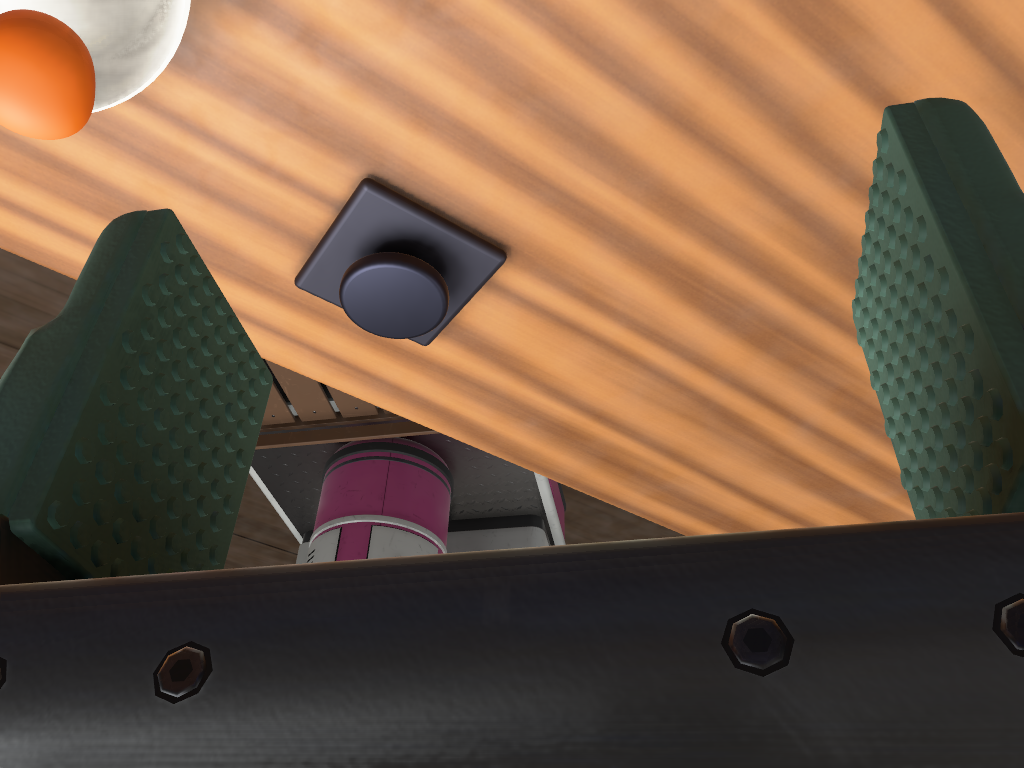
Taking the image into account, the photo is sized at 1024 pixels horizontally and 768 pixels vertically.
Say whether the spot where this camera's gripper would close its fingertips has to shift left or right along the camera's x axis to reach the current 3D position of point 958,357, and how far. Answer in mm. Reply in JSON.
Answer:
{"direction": "right", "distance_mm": 43}

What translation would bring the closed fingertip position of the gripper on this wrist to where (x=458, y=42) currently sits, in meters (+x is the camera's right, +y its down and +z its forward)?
(-0.029, -0.153, 0.309)

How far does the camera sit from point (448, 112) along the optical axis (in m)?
0.469

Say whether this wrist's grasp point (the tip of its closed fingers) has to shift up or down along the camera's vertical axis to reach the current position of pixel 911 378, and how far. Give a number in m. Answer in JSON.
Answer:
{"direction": "down", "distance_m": 0.017}

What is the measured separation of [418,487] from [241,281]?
900 millimetres

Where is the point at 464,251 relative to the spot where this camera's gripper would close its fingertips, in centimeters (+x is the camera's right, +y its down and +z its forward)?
(-3.1, -6.2, 39.9)

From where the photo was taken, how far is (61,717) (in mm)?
67

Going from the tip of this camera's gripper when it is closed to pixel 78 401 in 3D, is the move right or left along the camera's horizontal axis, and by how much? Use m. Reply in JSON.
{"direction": "left", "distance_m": 0.052}

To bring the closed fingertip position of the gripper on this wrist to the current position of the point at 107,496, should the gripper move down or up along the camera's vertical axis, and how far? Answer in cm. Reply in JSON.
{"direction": "down", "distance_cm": 3.1}

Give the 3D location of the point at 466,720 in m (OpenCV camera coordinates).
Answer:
(-0.003, 0.023, 0.061)

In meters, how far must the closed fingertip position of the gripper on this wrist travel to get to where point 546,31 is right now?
0.341

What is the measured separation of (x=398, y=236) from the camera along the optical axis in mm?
522

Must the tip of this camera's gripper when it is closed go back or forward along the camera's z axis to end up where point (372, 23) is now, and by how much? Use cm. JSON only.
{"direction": "forward", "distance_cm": 30.2}

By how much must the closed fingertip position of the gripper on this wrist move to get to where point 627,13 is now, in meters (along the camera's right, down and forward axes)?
(0.053, -0.161, 0.295)

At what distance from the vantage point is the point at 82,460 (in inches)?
3.87

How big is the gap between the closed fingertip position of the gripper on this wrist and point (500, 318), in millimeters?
457

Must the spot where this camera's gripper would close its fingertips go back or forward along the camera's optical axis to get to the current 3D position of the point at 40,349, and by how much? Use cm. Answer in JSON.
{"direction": "back", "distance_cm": 2.3}

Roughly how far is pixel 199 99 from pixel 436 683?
46.7 centimetres

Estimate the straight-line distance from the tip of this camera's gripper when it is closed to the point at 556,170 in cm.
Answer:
38.0

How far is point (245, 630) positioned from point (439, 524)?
4.563 feet
